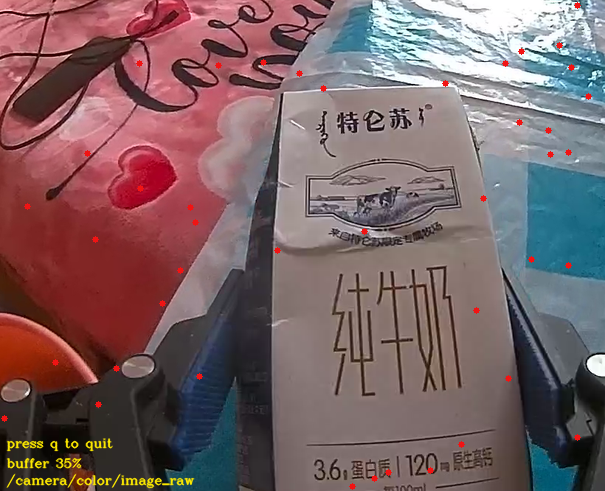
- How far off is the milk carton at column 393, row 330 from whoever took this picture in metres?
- 0.094 meters
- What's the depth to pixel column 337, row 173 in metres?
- 0.112 meters
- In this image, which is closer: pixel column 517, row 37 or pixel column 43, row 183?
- Pixel column 517, row 37
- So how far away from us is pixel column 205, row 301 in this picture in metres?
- 0.167 meters
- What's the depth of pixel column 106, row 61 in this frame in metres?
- 0.408 meters
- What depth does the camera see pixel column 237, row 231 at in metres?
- 0.181 meters
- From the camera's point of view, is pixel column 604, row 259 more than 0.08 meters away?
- Yes
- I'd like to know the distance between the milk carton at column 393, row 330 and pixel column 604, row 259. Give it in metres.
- 0.114 meters
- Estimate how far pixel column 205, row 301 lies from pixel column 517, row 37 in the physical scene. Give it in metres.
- 0.226 meters
